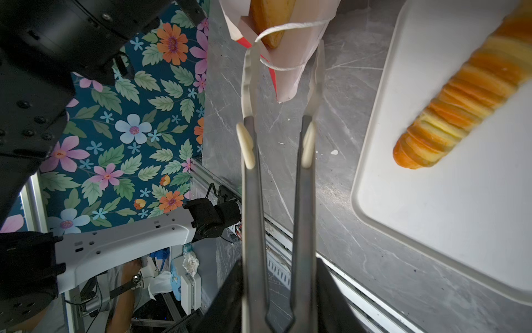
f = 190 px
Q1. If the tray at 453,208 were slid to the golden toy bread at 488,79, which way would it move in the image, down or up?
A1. up

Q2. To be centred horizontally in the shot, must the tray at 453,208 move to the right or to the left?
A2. left

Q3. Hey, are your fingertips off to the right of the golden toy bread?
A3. nope

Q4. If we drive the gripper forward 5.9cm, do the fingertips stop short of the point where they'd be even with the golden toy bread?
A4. yep

